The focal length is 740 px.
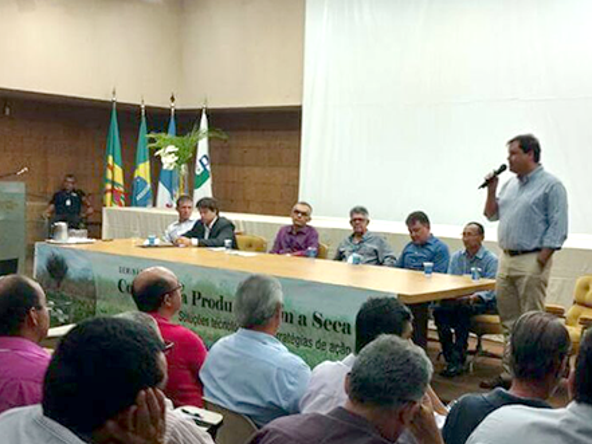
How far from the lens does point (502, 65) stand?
24.2ft

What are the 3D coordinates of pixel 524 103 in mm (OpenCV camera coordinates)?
(2268, -1179, 7220)

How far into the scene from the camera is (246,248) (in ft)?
22.9

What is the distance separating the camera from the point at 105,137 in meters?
11.7

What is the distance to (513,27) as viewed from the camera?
23.8 feet

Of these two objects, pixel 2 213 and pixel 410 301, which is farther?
pixel 2 213

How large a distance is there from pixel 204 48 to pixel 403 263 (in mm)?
5897

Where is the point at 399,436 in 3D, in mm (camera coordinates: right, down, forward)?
(233, 486, 1660)

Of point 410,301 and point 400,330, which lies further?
point 410,301

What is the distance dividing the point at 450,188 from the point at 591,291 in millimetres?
3294

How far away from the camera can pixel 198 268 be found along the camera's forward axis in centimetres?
525

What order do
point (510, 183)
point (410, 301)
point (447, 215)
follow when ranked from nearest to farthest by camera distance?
point (410, 301), point (510, 183), point (447, 215)

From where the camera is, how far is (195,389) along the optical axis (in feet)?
9.10

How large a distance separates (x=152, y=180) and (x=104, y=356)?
11.0m

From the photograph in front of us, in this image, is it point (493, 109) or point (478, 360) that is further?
point (493, 109)

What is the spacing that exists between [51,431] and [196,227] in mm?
5803

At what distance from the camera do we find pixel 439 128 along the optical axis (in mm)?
7899

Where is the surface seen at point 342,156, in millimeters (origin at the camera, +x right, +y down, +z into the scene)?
(561, -781, 8829)

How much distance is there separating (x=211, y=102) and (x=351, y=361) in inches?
334

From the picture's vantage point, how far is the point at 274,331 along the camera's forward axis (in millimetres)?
2855

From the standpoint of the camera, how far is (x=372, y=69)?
334 inches

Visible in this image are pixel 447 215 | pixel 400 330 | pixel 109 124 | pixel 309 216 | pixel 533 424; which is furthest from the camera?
pixel 109 124

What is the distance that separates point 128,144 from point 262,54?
3091 mm
